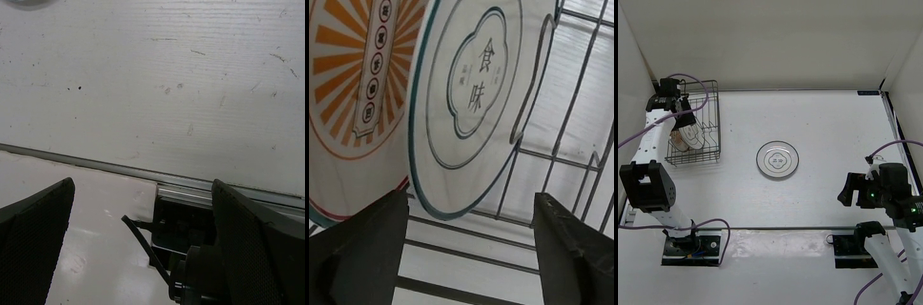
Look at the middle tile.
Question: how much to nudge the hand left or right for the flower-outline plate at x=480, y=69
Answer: Right: 0.4 centimeters.

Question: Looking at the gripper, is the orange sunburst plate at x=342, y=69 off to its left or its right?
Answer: Left.

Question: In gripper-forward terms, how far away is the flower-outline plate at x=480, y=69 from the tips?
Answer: 9.6 centimeters.

